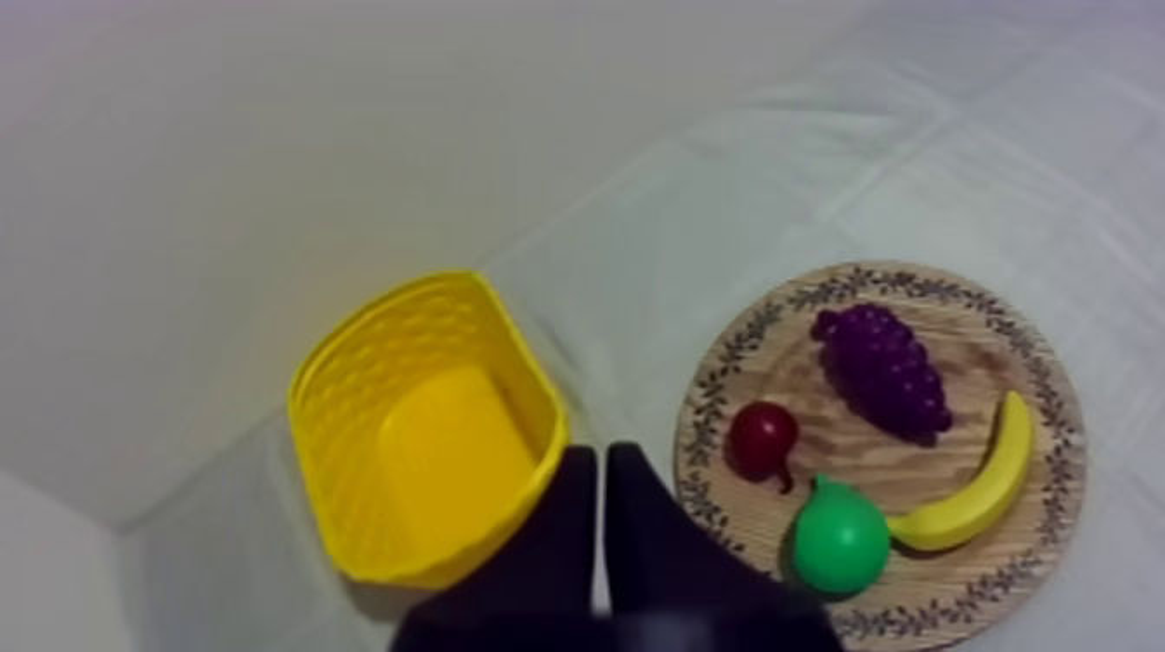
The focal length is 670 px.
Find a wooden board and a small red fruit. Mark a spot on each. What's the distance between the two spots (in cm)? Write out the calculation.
Wooden board: at (997, 339), depth ≈ 47.3 cm
Small red fruit: at (761, 437), depth ≈ 45.6 cm
Offset in the image plane ≈ 22.4 cm
Depth offset = 47.3 − 45.6 = 1.7 cm
Straight-line distance = √(offset in the image plane² + depth offset²) = √(22.4² + 1.7²) = 22.5 cm
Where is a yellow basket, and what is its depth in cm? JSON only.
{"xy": [330, 434], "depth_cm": 52.6}
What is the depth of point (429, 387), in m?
0.61
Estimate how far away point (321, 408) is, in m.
0.53
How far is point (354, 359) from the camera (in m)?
0.55
